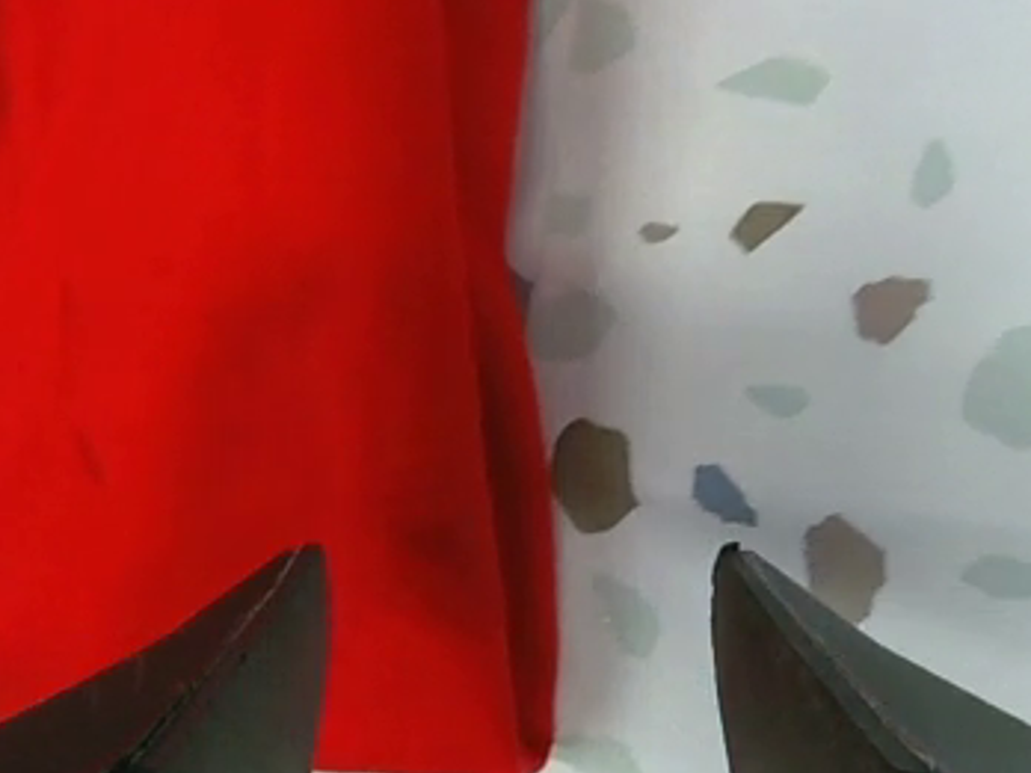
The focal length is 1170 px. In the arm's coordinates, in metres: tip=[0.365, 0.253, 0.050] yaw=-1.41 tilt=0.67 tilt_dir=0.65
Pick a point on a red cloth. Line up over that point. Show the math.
Red cloth: at (39, 72)
Going straight down, the gripper lands at: (604, 486)
Gap right in the image ≈ -0.087 m
Gap up in the image ≈ 0.063 m
Image right, in the arm's axes = (cos(yaw), sin(yaw)) = (cos(-1.41), sin(-1.41)) = (0.160, -0.987)
Image up, in the arm's axes = (-sin(yaw), cos(yaw)) = (0.987, 0.160)
Move = gap right × image right + gap up × image up = -0.087 × (0.160, -0.987) + 0.063 × (0.987, 0.160) = (0.048, 0.096) m
Goal = tip + move = (0.365, 0.253) + (0.048, 0.096) = (0.413, 0.349) m
Length of the move = √(0.048² + 0.096²) = 0.107 m
Already lined up (within 0.02 m)? 0.107 ≥ 0.02, so no
